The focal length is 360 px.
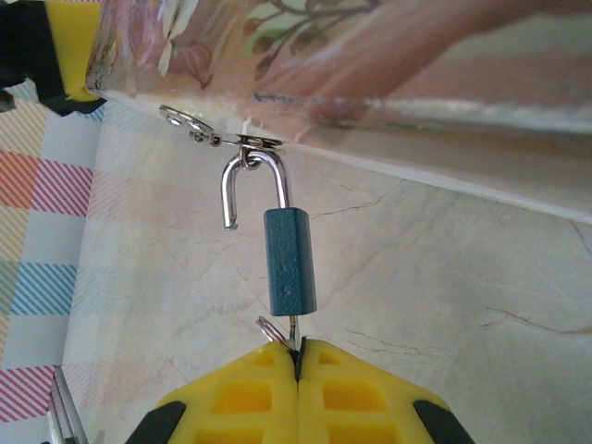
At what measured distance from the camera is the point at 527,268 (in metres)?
0.097

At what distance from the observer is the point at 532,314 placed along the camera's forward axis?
0.094 metres

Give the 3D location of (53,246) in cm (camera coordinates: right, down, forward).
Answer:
(-41.2, 4.0, 62.2)

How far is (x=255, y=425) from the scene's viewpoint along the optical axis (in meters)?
0.059

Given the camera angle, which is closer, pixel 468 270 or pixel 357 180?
pixel 468 270

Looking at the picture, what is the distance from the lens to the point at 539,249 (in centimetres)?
9.5

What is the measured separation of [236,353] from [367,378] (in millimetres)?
141

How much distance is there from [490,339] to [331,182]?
0.283ft

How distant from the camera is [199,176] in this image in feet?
0.883

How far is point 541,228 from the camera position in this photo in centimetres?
9.5

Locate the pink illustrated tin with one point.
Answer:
(388, 55)

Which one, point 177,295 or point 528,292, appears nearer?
point 528,292

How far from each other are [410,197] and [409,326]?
0.044 metres

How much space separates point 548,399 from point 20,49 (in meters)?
0.281

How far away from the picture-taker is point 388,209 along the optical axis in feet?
0.440

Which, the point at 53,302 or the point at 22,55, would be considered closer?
the point at 22,55

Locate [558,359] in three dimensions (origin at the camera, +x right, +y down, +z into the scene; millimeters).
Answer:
(66, 34, 89)

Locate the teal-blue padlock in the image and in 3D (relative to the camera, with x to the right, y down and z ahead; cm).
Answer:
(290,261), at (0.0, 0.9, 8.7)

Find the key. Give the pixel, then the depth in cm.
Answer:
(294, 330), 9.2 cm

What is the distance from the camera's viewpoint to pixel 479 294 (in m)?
0.105
